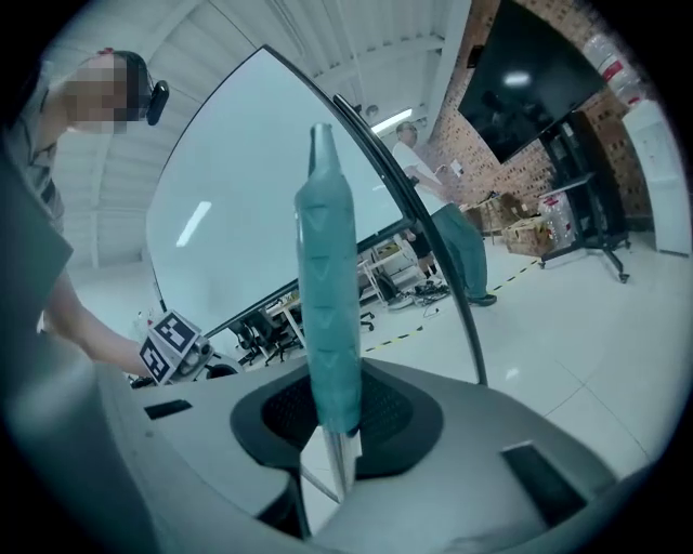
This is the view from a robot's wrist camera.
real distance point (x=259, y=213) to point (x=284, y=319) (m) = 2.31
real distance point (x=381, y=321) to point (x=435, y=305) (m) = 0.65
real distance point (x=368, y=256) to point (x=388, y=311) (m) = 1.35
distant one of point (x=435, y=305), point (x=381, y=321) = point (x=381, y=321)
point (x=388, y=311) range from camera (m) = 2.06
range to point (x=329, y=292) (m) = 0.07
